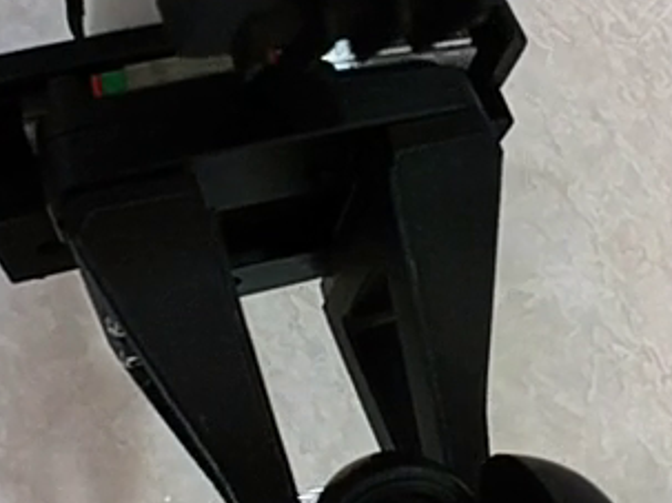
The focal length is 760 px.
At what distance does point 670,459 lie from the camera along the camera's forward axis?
478 millimetres

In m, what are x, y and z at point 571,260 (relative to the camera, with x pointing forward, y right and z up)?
(0.523, 0.167, -0.007)

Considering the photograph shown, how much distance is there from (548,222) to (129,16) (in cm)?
45.9

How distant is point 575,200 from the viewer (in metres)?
0.544

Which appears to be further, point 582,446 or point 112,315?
point 582,446

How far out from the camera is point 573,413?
477 mm

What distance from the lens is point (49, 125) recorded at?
0.350 ft

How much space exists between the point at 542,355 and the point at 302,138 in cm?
41.0

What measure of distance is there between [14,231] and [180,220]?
0.039m

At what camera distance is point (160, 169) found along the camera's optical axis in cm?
10.7

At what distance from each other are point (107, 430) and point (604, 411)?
318mm

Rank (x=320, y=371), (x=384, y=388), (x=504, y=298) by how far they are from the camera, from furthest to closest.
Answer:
(x=504, y=298), (x=320, y=371), (x=384, y=388)

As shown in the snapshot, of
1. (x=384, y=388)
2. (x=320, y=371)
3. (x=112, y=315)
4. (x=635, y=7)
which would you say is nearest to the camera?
(x=112, y=315)

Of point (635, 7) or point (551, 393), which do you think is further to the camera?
point (635, 7)

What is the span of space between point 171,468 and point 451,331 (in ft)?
1.100

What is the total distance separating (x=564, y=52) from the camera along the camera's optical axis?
1.986ft

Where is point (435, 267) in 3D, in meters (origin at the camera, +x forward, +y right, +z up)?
(0.114, 0.015, -0.002)

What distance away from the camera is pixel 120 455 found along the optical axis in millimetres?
408

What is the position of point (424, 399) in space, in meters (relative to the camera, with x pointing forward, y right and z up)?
(0.115, 0.014, -0.023)

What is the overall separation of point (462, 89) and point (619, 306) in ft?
1.446

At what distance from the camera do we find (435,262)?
115mm

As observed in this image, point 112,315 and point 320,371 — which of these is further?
point 320,371

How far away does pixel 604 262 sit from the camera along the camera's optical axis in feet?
1.737
